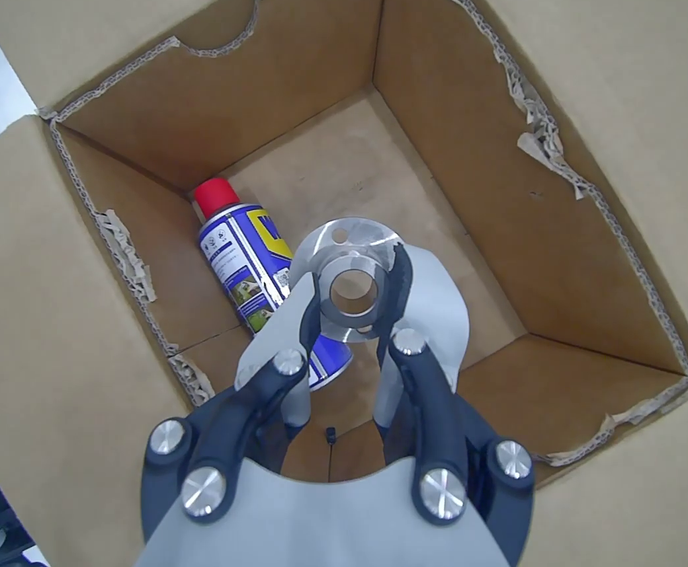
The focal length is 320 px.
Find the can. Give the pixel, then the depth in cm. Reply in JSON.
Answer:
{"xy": [248, 260], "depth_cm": 24.1}

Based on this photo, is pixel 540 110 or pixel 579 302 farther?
pixel 579 302

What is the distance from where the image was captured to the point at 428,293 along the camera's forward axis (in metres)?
0.093

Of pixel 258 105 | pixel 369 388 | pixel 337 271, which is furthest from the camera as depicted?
pixel 369 388

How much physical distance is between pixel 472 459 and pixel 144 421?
151 millimetres

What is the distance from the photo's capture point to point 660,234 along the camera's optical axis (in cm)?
14.5

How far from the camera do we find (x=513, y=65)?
0.506 ft

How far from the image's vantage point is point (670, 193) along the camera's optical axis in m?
0.142

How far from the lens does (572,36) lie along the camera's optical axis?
143mm

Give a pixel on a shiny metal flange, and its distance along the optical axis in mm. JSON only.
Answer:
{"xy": [363, 232], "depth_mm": 128}

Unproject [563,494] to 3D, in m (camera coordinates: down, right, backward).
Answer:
(0.105, 0.108, -0.152)

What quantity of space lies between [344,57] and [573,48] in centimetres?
16.6

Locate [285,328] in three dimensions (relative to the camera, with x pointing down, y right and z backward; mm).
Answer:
(14, -19, -97)

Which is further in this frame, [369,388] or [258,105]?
[369,388]

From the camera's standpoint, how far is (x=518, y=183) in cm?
19.9

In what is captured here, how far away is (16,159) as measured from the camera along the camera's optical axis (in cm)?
15.0

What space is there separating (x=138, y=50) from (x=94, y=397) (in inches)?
7.18

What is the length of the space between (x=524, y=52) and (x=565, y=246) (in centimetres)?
11.1

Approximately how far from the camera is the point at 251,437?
0.239 feet
